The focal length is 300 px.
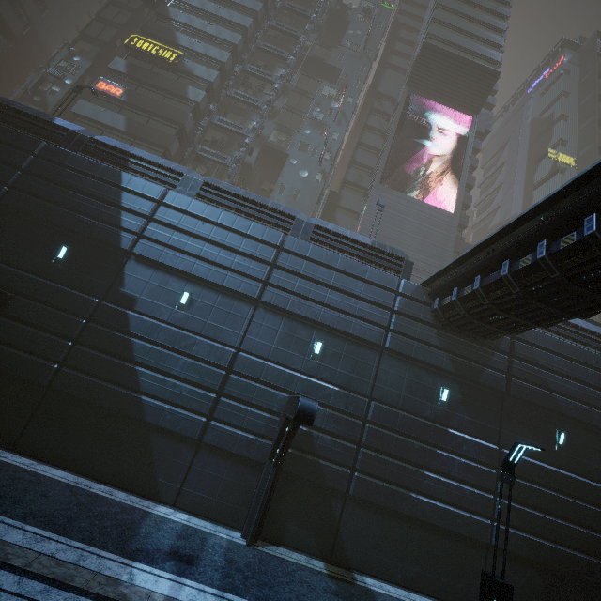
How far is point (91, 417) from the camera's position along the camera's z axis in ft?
36.8

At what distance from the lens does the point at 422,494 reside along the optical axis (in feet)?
39.6

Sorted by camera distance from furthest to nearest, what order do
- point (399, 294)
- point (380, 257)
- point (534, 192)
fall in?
point (534, 192) > point (380, 257) > point (399, 294)

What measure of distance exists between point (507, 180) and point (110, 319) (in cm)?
7243

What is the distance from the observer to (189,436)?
37.1 ft

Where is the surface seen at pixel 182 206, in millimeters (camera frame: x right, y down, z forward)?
(-5534, -4431, 14109)

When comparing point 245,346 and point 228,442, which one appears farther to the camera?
point 245,346

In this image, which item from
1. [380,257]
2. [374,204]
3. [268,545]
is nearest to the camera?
[268,545]

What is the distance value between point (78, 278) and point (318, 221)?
11309 millimetres

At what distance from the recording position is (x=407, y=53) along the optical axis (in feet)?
136

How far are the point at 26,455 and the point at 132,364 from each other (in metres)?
4.46

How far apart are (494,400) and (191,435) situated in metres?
13.2

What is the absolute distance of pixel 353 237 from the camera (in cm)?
1566

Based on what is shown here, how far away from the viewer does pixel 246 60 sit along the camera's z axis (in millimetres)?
32219

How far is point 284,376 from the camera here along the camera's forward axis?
40.9 ft

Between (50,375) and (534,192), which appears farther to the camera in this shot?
(534,192)

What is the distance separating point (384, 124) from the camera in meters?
36.9

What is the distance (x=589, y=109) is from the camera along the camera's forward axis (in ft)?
162

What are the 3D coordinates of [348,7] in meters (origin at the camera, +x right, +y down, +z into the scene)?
(6.49, -39.40, 40.34)

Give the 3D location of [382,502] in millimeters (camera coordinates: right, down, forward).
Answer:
(3164, 7792, 11570)

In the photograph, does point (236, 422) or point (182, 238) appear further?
point (182, 238)

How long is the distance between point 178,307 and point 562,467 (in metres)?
18.1

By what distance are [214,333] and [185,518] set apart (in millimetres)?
6554
